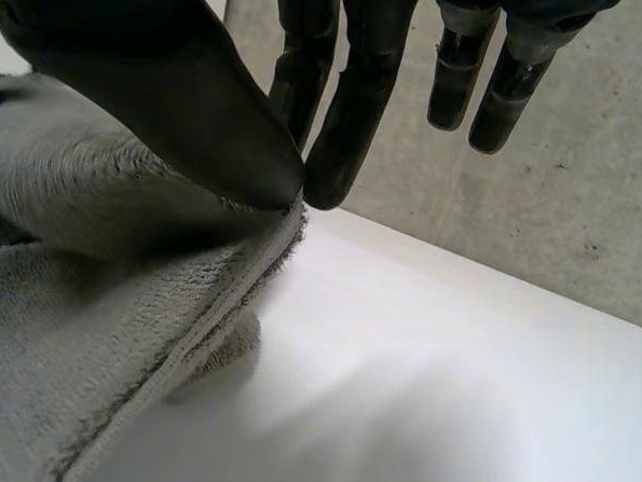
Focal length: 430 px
In this image, the depth of point column 491, row 452 is roughly 12 inches.
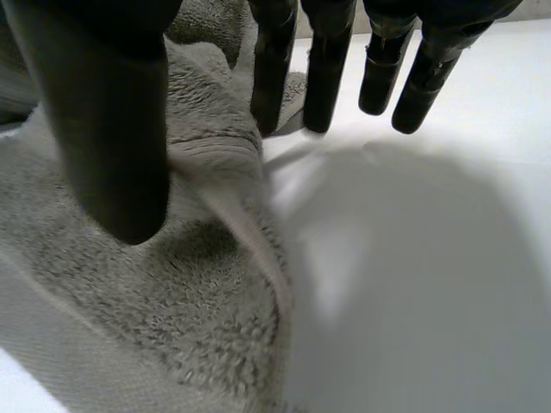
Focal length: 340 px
In this image, the depth of point column 503, row 86 is roughly 13 inches.
